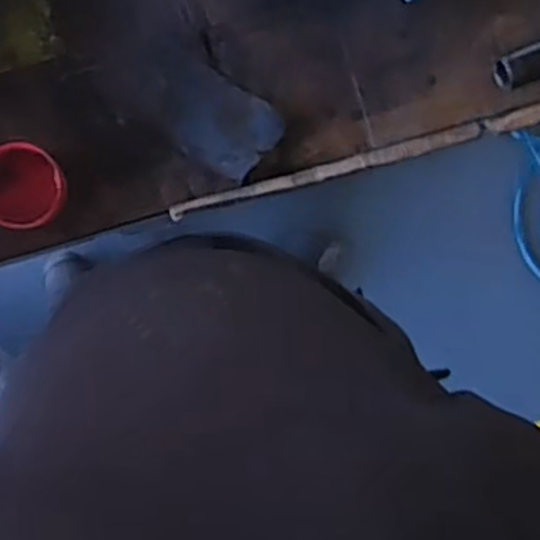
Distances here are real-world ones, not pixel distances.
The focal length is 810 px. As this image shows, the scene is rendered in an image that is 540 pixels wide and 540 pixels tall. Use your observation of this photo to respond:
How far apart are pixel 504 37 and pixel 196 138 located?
262 millimetres

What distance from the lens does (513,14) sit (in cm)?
69.0

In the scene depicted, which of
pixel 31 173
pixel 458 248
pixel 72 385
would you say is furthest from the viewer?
pixel 458 248

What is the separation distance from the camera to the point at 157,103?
66.5 cm

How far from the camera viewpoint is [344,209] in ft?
5.227

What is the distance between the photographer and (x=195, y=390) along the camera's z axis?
0.346 metres

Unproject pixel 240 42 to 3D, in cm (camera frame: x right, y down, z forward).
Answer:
(-2.5, -18.6, 66.5)

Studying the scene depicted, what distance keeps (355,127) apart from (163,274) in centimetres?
27.9

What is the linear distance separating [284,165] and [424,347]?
108.7 centimetres

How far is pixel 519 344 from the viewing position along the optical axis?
1.641 m

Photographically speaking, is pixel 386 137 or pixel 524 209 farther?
pixel 524 209

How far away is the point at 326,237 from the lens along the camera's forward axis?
163.0cm

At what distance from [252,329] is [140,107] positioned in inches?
12.39

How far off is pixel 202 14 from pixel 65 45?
4.59 inches

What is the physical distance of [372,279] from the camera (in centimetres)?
165.0

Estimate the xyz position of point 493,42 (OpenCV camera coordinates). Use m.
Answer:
(0.179, -0.184, 0.680)

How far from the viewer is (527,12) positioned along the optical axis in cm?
69.2

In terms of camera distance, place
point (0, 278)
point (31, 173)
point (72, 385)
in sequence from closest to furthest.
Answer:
point (72, 385)
point (31, 173)
point (0, 278)

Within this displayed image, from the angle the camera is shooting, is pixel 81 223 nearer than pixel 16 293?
Yes

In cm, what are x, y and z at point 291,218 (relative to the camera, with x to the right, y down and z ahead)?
(4.1, -10.1, 159.9)

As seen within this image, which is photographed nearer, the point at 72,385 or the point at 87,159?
the point at 72,385

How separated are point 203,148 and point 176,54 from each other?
0.080 meters

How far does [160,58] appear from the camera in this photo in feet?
2.188
